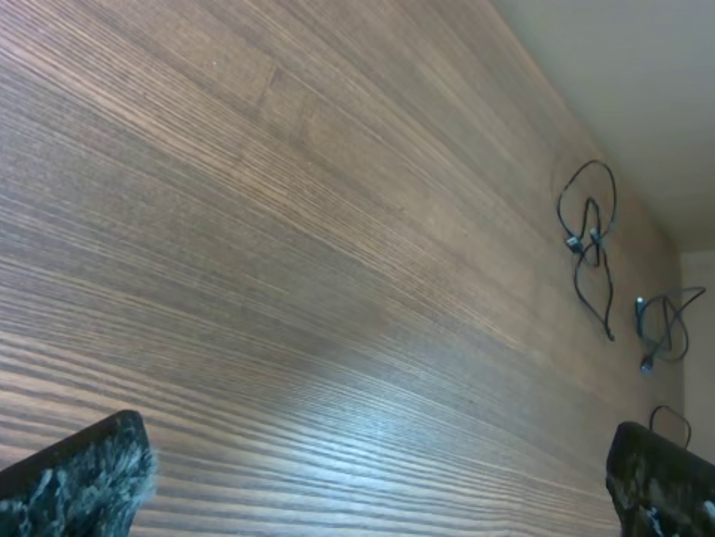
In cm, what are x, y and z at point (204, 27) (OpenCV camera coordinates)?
(-9.5, -15.1, 30.8)

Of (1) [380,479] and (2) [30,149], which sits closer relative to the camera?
(2) [30,149]

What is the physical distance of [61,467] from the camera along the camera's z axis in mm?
73

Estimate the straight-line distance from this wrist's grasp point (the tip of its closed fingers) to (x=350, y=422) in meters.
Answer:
0.26

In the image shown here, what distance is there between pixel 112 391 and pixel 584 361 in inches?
21.85

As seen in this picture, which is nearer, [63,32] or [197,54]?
[63,32]

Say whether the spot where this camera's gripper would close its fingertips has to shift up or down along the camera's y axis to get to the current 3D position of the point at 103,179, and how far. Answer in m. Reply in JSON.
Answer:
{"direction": "up", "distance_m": 0.080}

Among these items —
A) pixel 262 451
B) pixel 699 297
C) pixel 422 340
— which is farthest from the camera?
pixel 699 297

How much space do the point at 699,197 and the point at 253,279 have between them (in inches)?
33.54

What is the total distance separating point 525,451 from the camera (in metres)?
0.49

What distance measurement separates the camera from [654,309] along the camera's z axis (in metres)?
0.82

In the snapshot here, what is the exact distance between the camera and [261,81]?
13.03 inches

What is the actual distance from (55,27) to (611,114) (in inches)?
27.46

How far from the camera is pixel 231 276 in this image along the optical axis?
0.979 feet

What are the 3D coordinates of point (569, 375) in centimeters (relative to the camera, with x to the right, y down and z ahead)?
(26.0, 13.0, 57.6)

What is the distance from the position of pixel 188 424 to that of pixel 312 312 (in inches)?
4.14

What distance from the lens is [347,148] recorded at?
1.234ft

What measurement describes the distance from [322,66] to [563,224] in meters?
0.40

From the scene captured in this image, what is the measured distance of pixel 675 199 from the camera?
83.1cm

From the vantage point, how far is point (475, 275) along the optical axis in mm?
471

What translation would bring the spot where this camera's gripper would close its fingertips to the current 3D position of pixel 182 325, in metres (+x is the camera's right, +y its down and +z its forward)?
(-0.102, -0.002, 0.180)

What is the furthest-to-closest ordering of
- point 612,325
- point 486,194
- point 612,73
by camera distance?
point 612,325, point 612,73, point 486,194

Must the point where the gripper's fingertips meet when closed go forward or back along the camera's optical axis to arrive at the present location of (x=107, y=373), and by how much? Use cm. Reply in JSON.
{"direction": "forward", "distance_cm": 15.2}

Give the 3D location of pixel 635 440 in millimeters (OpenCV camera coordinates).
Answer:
(51, 31, 85)

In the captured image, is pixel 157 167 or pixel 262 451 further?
pixel 262 451

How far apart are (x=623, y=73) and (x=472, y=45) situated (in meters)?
0.25

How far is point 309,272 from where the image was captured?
13.28 inches
